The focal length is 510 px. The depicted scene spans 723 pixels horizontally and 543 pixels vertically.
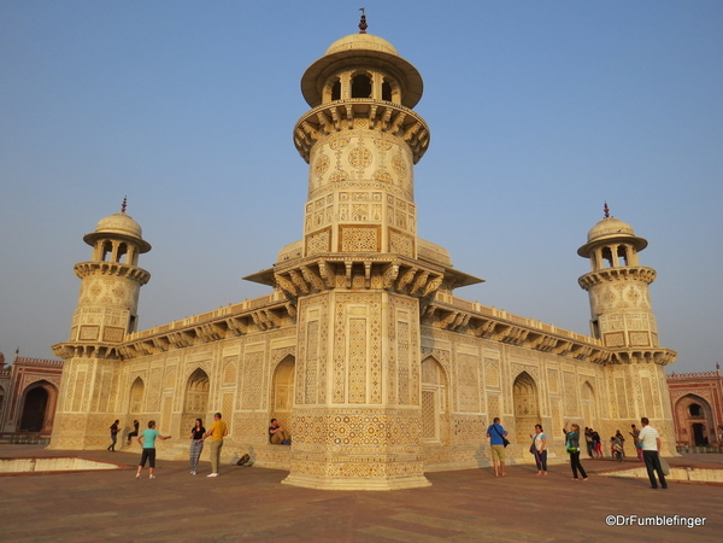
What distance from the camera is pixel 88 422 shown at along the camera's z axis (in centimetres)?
2472

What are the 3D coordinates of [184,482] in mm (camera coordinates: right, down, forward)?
(-3794, 4519, 11062)

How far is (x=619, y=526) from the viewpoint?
6473mm

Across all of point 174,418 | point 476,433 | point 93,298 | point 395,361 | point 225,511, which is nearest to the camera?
point 225,511

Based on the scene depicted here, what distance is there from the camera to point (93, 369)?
2555 centimetres

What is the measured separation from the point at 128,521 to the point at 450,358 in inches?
496

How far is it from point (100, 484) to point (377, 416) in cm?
576

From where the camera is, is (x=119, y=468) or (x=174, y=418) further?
(x=174, y=418)

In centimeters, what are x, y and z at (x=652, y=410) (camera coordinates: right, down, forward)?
(1389, 664, 2456)

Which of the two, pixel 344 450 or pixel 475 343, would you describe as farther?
pixel 475 343

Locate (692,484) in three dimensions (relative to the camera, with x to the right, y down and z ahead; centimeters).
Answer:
(733, 471, 1140)

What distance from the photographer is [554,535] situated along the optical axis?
233 inches

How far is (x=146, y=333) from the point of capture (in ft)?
80.9

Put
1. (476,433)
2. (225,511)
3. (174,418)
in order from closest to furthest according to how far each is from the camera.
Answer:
(225,511), (476,433), (174,418)

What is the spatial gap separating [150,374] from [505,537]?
22040 mm

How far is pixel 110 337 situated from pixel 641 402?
26.4 metres

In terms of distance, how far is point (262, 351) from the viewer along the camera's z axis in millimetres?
18531

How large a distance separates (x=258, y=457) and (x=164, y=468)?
9.46ft

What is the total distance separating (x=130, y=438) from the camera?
80.4 ft

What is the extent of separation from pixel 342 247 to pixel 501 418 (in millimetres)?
10712

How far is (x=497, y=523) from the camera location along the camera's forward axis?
6605 millimetres

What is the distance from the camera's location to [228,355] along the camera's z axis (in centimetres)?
2014

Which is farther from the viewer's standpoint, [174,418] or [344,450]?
[174,418]
